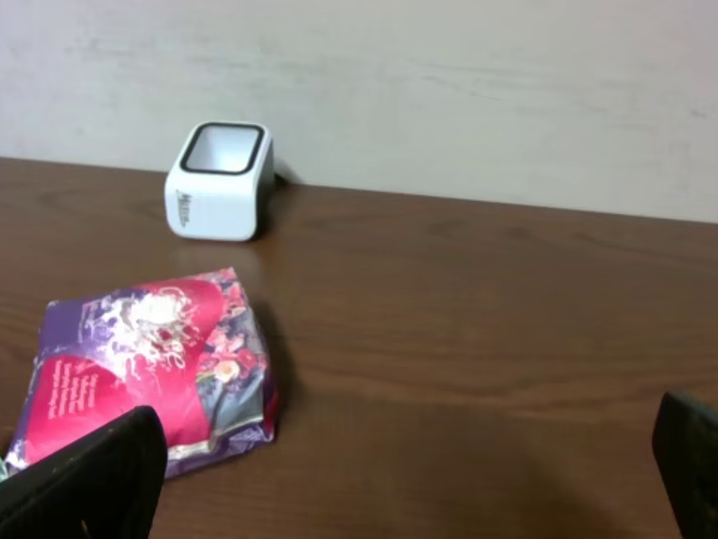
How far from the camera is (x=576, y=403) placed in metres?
0.320

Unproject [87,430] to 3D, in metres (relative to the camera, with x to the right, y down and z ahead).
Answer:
(-0.125, 0.075, 0.235)

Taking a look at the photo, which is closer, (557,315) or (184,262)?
(557,315)

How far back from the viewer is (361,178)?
618 millimetres

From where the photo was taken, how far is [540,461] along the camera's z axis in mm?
281

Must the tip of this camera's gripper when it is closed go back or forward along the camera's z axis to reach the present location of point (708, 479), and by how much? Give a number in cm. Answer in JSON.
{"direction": "back", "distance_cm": 1.9}

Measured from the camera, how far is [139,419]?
0.092m

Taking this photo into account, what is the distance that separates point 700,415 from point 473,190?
0.546 meters

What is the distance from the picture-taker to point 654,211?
57.6cm

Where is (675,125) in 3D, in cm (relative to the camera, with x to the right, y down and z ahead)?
(36.1, -16.5, 52.1)

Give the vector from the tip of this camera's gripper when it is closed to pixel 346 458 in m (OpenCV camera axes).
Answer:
(-0.015, 0.076, 0.189)

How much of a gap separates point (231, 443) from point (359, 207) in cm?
35.7

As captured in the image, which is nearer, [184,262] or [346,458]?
[346,458]

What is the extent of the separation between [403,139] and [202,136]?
8.88 inches

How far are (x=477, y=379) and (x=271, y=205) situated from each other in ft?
1.103

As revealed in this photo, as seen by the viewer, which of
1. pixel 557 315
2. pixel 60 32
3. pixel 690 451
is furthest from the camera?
pixel 60 32

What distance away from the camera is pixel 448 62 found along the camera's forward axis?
0.530m

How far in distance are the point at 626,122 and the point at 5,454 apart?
62.1 centimetres

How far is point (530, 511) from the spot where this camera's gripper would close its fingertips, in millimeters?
205

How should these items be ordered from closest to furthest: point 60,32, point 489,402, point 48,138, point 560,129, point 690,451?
point 690,451
point 489,402
point 560,129
point 60,32
point 48,138

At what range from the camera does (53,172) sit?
2.091 ft

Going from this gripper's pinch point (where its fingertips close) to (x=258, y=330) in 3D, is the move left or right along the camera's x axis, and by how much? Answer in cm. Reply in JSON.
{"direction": "left", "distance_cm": 6.8}

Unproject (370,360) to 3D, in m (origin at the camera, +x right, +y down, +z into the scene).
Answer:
(0.009, 0.066, 0.355)

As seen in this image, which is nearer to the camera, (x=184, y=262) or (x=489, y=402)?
(x=489, y=402)

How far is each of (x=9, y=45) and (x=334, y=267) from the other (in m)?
0.488

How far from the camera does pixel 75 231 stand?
0.509 metres

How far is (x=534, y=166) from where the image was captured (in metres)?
0.573
